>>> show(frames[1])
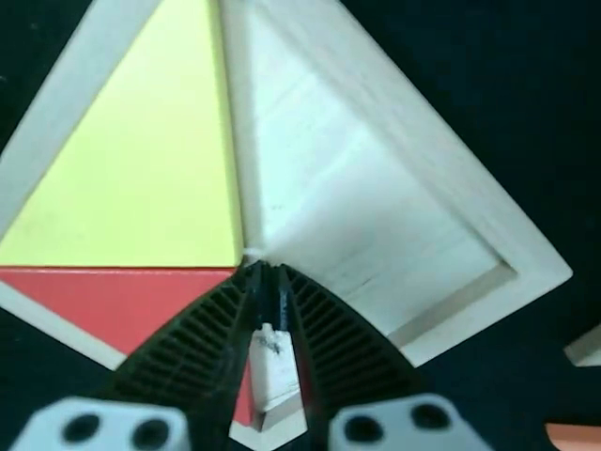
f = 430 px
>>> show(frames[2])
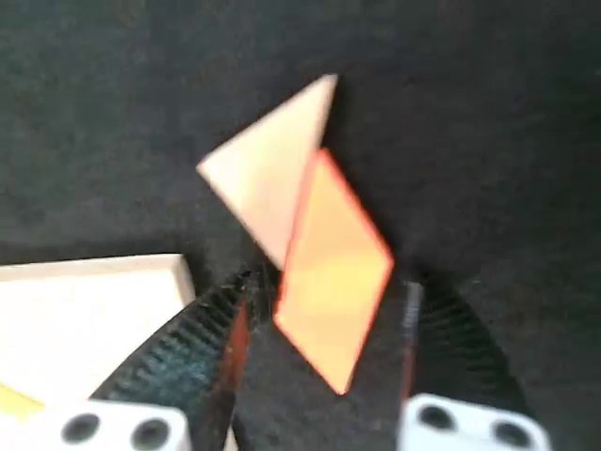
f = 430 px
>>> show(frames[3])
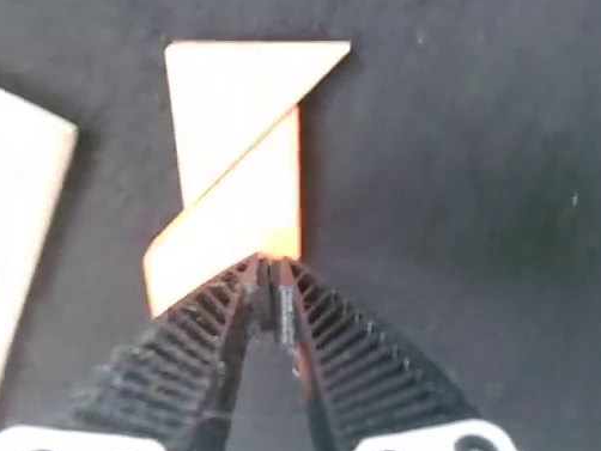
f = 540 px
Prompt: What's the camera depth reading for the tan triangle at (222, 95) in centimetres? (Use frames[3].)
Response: 11 centimeters

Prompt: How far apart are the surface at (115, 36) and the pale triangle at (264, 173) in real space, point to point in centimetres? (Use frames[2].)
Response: 4 centimeters

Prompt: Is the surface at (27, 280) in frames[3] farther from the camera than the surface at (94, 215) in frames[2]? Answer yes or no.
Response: yes

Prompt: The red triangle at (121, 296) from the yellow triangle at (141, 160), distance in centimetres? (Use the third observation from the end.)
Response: 5 centimeters

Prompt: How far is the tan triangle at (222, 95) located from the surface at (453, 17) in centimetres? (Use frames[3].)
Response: 5 centimeters

